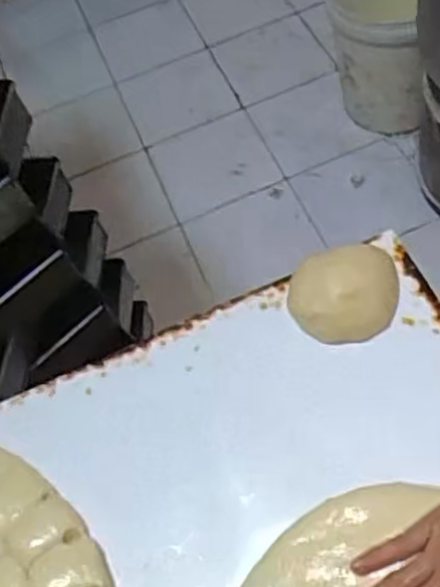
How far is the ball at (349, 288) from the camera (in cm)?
69.5
